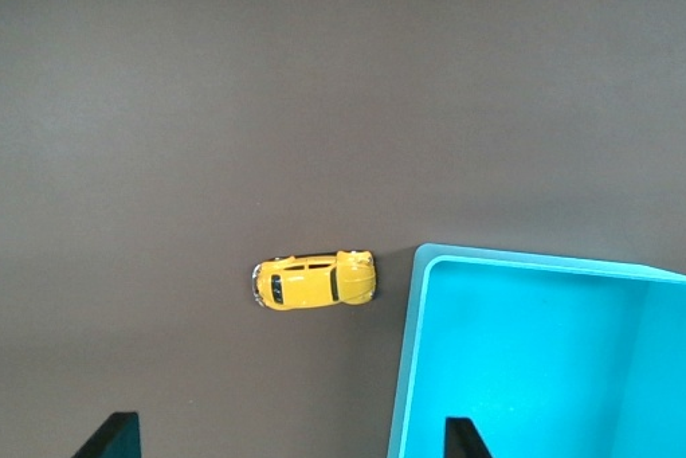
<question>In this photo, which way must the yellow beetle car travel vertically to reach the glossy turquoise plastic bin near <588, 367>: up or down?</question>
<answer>down</answer>
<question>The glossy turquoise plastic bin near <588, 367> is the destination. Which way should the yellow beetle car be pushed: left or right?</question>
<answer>right</answer>
